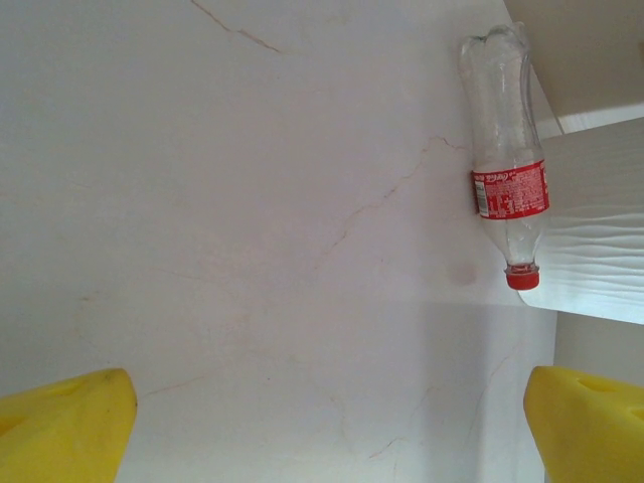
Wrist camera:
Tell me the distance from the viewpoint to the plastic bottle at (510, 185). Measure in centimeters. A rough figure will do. around 33 centimeters
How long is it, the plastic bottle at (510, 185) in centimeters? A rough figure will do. around 23 centimeters
